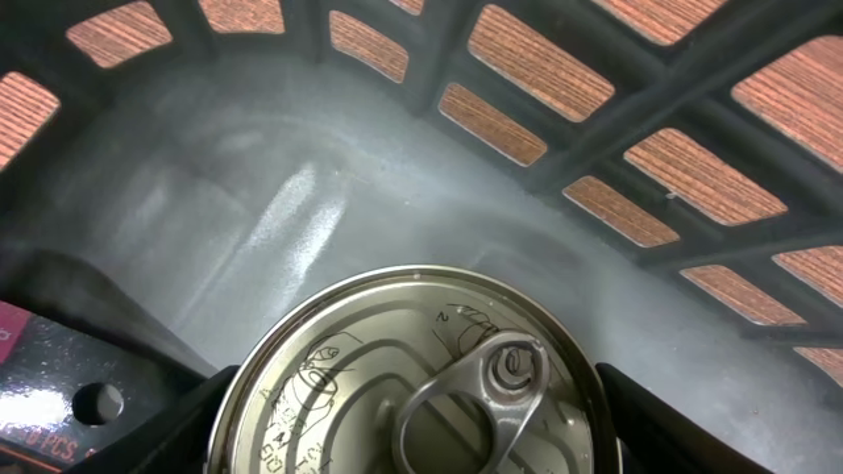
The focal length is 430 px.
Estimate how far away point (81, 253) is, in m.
0.102
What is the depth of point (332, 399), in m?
0.075
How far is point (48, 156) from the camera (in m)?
0.093
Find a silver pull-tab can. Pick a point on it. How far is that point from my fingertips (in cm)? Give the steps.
Where the fingertips would meet: pixel (417, 389), depth ~ 9.5 cm
Silver pull-tab can: pixel (394, 369), depth ~ 7.6 cm
Forward = object depth - fingertip depth = 7.6 - 9.5 = -1.9 cm
Right of the fingertips ~ -0.4 cm
Down from the fingertips ~ -1.0 cm
Straight-line distance = sqrt(forward**2 + right**2 + down**2) = sqrt((-1.9)**2 + (-0.4)**2 + (-1.0)**2) = 2.2 cm
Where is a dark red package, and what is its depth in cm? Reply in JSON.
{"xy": [54, 394], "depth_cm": 9.4}
